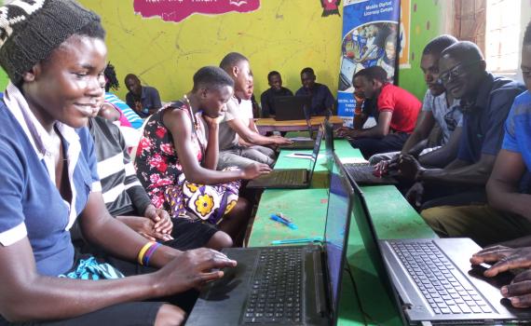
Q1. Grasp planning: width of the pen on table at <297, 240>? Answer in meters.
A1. 0.01

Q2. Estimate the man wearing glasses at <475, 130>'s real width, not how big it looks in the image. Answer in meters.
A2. 0.37

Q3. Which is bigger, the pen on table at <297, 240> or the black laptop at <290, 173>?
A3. black laptop

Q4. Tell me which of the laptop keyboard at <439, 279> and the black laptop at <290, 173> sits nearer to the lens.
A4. laptop keyboard

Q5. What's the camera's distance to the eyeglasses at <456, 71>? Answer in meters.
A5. 2.36

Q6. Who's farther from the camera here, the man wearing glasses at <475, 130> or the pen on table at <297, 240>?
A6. man wearing glasses

